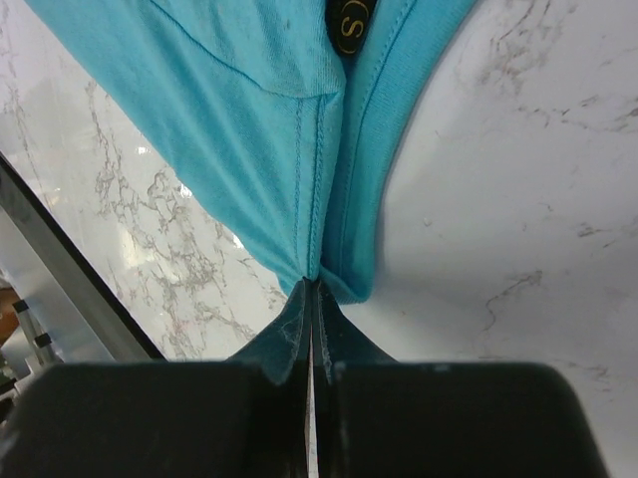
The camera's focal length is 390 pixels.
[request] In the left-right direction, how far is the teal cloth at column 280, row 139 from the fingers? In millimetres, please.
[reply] Left: 11mm
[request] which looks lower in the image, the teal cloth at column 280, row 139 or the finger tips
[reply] The finger tips
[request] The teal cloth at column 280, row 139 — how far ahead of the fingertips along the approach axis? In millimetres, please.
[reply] 39mm
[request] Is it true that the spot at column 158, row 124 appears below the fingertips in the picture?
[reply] No
